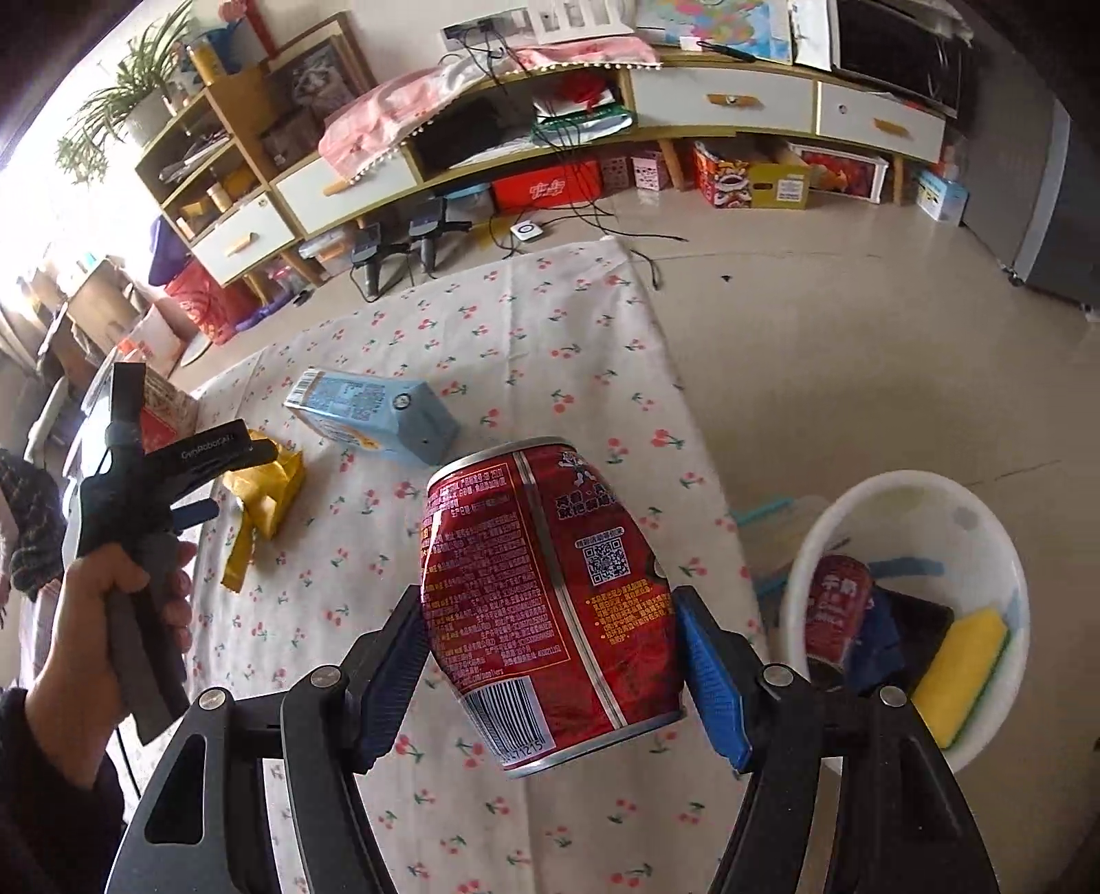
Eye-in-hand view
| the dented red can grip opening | 6.0 cm |
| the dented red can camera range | 9.6 cm |
